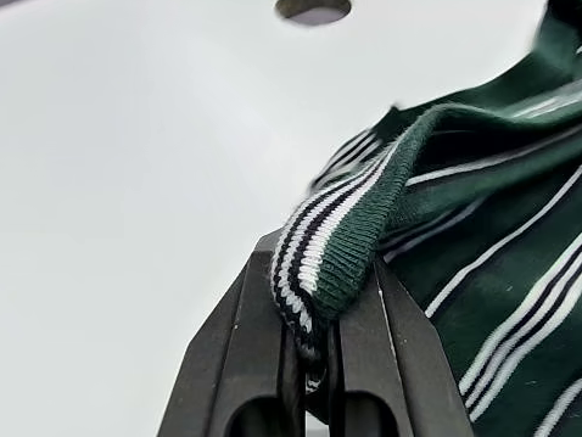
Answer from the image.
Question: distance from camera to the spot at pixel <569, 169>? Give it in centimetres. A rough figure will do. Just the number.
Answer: 16

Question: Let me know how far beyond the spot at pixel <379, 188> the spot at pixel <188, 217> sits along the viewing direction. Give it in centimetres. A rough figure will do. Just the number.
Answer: 12

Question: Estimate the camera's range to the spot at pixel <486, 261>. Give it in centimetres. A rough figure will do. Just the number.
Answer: 13

